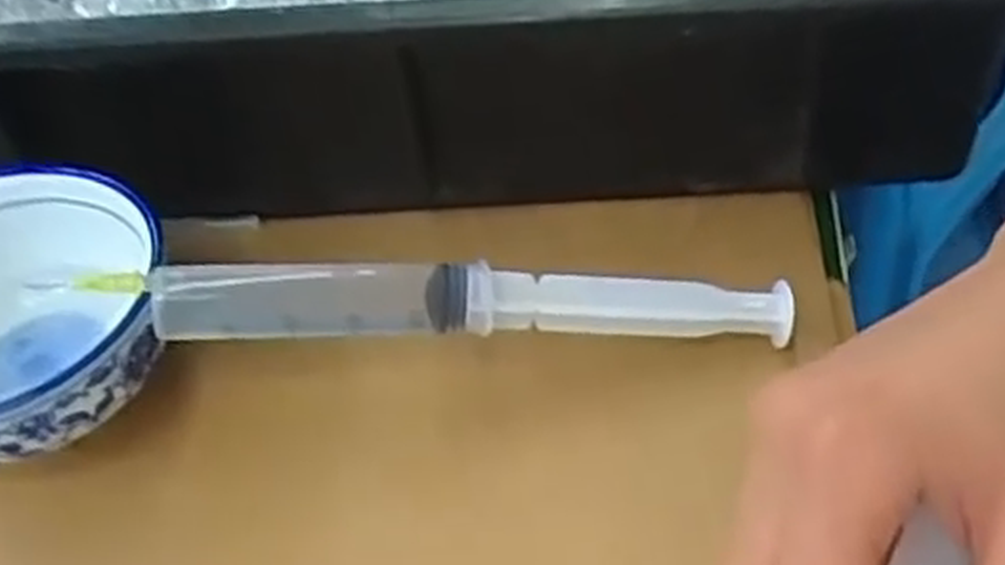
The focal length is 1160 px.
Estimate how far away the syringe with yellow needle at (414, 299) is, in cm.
34.3
